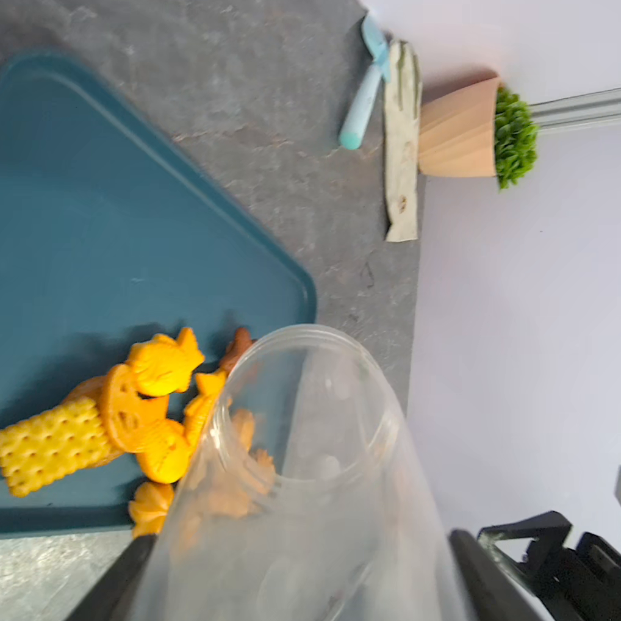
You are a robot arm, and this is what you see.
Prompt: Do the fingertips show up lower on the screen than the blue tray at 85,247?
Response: Yes

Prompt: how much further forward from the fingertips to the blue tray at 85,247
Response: About 15.9 centimetres

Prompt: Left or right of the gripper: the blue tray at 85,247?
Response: Left

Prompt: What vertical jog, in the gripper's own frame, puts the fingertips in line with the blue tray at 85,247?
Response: Up 2.1 centimetres

